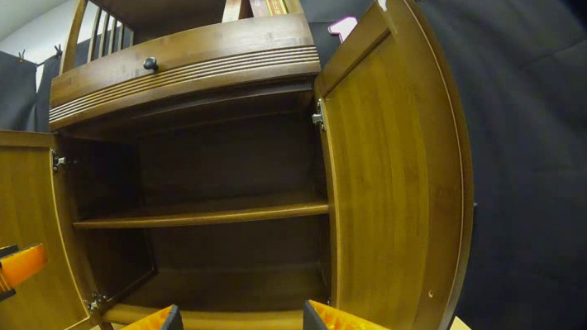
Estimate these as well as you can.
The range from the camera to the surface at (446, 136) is 0.138 m.
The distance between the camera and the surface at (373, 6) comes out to 0.174 m.
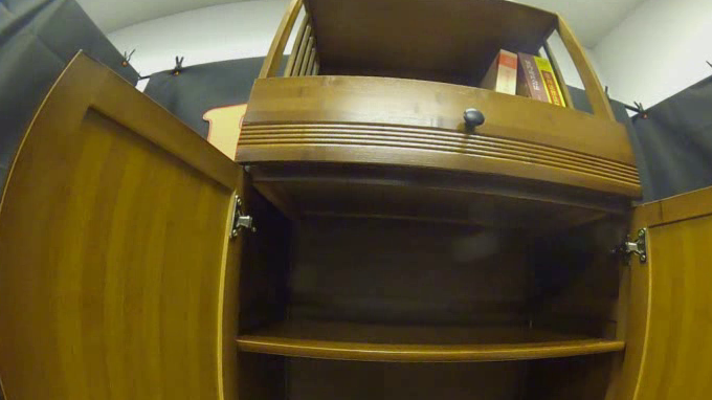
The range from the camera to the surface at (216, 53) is 1.150 m.
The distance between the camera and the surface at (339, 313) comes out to 0.650 m.
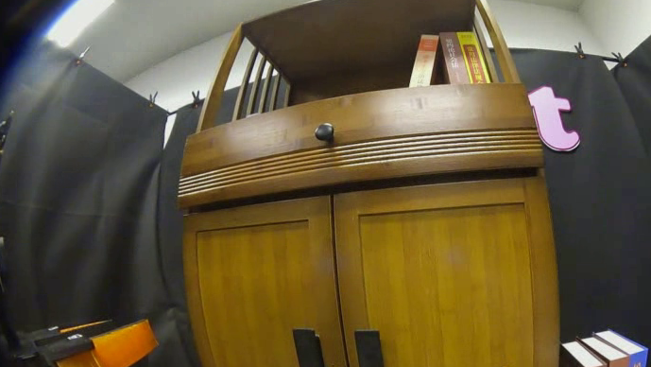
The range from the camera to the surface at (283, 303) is 0.400 m.
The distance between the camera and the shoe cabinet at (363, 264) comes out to 0.368 m.
